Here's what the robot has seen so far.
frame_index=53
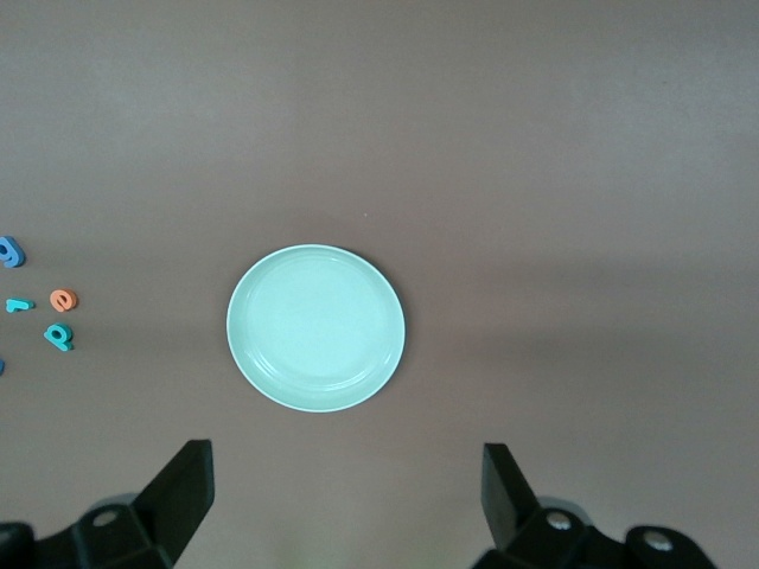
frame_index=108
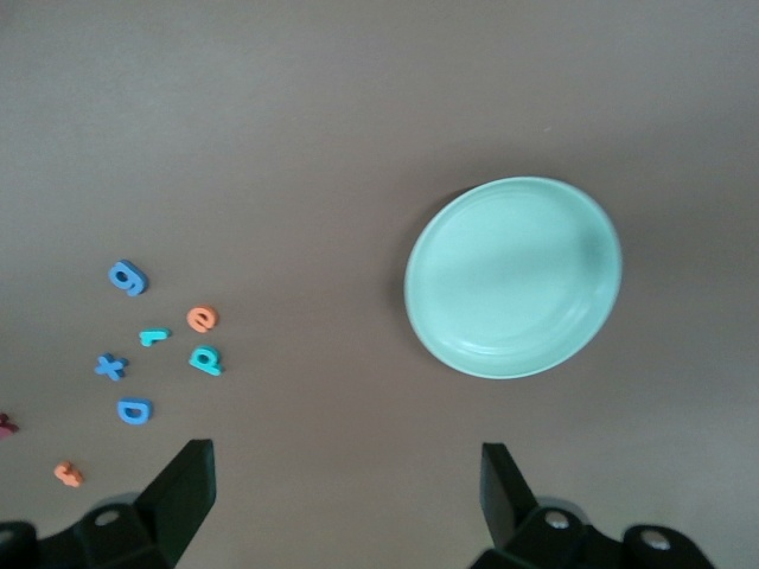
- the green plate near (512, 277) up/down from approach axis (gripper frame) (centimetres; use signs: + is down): -3.5
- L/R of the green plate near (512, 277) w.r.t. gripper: right
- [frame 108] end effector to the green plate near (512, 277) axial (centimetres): 28.1
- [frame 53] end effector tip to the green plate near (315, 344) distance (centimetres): 37.9
